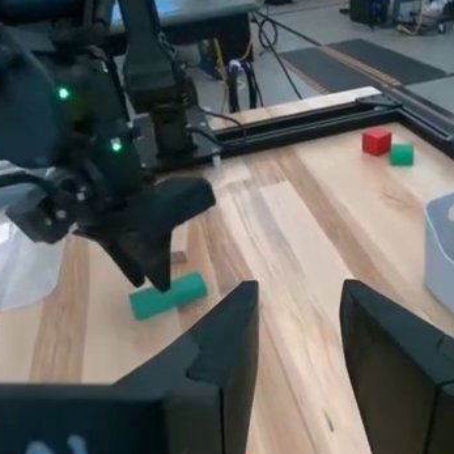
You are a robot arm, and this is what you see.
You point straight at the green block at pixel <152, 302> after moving 11 cm left and 15 cm down.
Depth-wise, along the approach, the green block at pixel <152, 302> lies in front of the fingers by 26 cm.
